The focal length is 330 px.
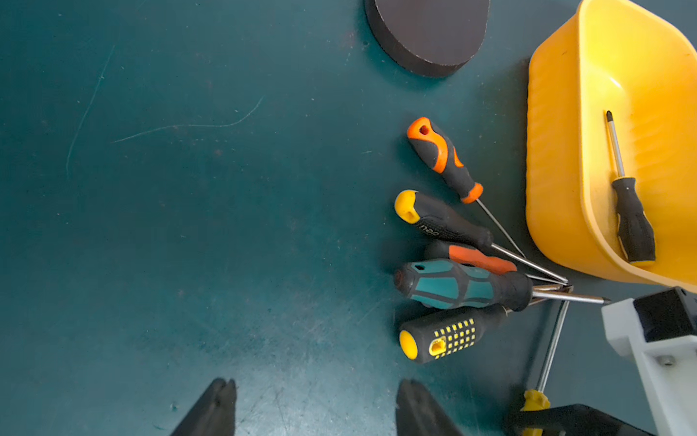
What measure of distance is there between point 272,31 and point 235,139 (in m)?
0.094

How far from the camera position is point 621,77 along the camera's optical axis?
402mm

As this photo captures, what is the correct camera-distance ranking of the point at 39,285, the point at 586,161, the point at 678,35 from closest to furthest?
the point at 39,285
the point at 586,161
the point at 678,35

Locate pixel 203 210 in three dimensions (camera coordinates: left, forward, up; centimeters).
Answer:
(10.1, 21.7, 0.5)

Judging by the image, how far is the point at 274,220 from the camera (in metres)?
0.234

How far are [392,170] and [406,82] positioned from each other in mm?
82

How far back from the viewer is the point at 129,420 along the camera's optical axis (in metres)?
0.181

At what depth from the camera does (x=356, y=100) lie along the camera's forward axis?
27.8 cm

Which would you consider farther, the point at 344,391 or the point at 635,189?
the point at 635,189

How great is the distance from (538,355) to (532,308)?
3.6 centimetres

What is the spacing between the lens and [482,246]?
27.7cm

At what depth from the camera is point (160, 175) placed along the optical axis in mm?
211

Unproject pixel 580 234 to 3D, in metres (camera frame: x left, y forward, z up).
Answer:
(-0.175, 0.265, -0.012)

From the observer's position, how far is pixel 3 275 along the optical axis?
0.170 m

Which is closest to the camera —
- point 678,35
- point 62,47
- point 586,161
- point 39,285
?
point 39,285

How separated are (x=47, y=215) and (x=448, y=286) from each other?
0.257 metres

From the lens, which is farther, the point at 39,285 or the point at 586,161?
the point at 586,161

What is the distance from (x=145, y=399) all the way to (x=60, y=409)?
0.144 ft

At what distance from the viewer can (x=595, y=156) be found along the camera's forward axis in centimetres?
36.4

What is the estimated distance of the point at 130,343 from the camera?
0.187 metres

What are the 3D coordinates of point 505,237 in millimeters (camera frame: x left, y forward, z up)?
(-138, 306, -16)

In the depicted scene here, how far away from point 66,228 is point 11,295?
0.144 ft

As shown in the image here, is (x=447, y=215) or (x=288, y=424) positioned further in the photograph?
(x=447, y=215)
